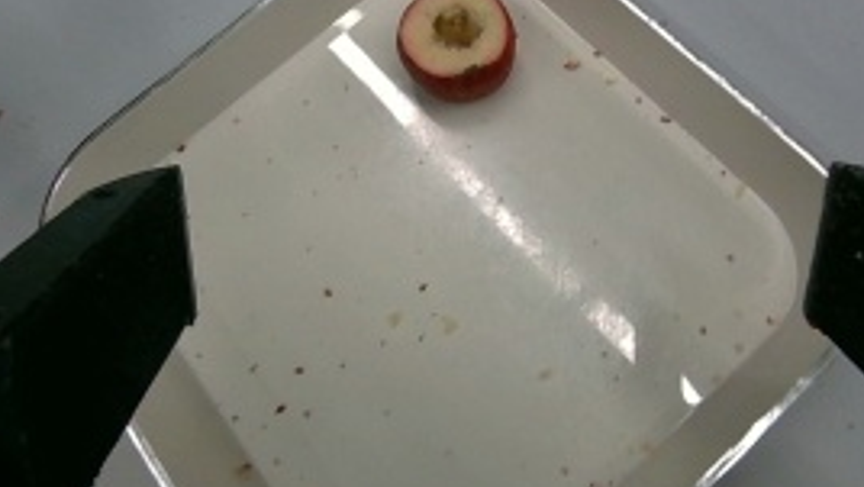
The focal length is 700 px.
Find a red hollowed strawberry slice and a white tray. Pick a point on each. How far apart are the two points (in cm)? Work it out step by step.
Red hollowed strawberry slice: at (456, 33), depth ≈ 17.4 cm
White tray: at (498, 346), depth ≈ 16.2 cm
Difference across the image ≈ 7.5 cm
Depth difference = 17.4 - 16.2 = 1.2 cm
Total distance = √(difference across the image² + depth difference²) = √(7.5² + 1.2²) = 7.6 cm
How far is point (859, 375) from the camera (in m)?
0.153
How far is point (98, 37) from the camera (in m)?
0.211
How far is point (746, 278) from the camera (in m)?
0.161
